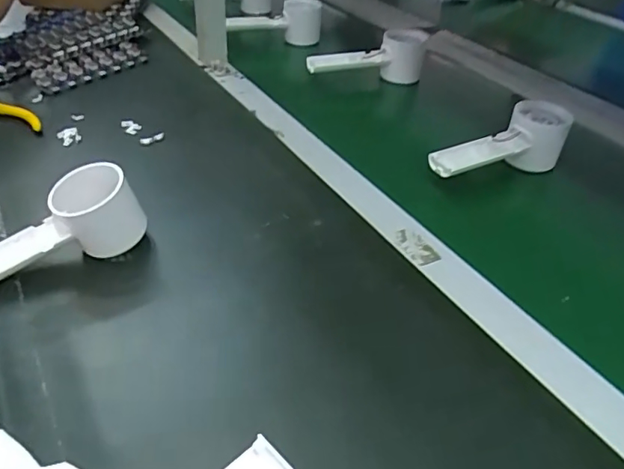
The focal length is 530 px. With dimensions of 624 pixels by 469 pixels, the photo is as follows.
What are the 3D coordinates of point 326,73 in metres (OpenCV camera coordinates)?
(0.019, -0.204, 0.672)

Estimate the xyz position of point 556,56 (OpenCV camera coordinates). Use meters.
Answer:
(0.469, -0.342, 1.014)

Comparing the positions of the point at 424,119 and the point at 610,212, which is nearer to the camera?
the point at 610,212

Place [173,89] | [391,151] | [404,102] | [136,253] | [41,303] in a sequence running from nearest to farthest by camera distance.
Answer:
1. [41,303]
2. [136,253]
3. [173,89]
4. [404,102]
5. [391,151]

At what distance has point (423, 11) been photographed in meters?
0.954

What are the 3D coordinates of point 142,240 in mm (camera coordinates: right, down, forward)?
(-139, 5, 432)

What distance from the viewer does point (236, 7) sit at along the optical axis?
84.1 cm

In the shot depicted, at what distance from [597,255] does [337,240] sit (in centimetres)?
34.4

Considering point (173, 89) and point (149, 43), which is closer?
point (173, 89)

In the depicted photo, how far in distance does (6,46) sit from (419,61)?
518 millimetres

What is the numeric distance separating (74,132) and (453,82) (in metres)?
0.471

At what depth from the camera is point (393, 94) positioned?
0.708 m

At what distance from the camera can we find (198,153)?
1.751 feet

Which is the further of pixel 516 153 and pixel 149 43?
pixel 149 43

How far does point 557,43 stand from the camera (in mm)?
992

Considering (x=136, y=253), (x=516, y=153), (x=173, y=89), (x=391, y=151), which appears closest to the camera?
(x=136, y=253)

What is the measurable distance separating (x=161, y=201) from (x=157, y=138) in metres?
0.105

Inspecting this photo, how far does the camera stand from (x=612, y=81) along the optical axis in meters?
1.060

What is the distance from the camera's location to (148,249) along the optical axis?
1.409 feet

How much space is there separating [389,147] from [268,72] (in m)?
0.216

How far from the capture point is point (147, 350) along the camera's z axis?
14.11 inches

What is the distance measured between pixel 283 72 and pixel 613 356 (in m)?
0.582

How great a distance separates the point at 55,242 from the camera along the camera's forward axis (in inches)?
15.59
